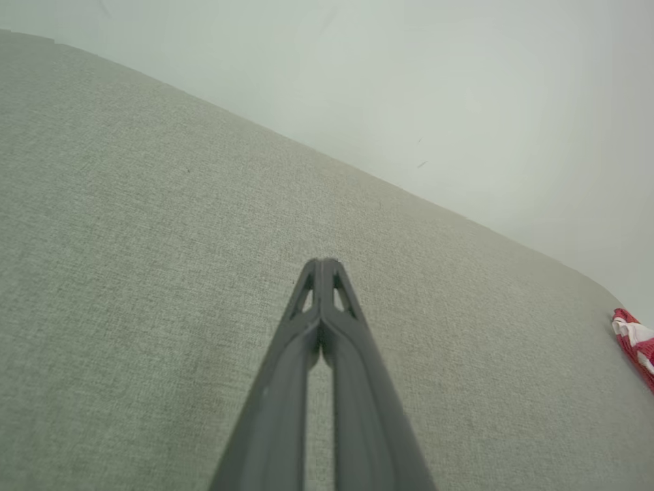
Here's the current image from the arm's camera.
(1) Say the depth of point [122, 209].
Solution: The camera is 19 centimeters from point [122, 209].
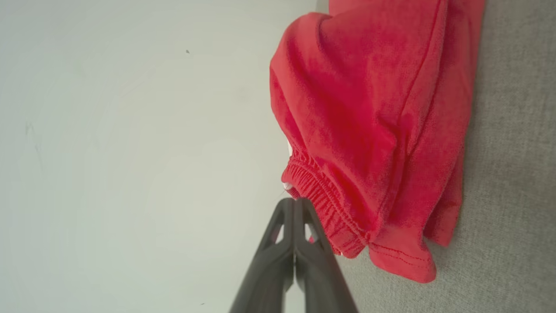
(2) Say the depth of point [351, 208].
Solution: The camera is 19 centimeters from point [351, 208].
